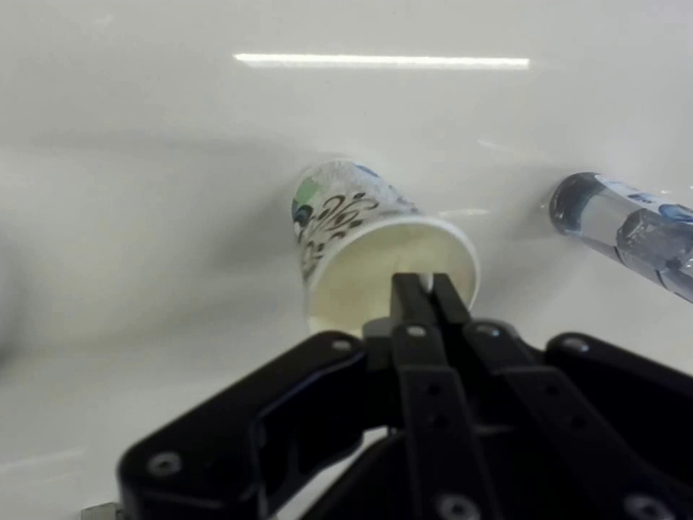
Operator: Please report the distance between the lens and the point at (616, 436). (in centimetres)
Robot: Approx. 8.7 centimetres
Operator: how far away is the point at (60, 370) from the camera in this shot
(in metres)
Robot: Approx. 0.334 metres
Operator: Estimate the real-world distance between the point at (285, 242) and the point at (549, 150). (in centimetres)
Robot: Approx. 20.9 centimetres
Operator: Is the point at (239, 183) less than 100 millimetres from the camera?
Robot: No
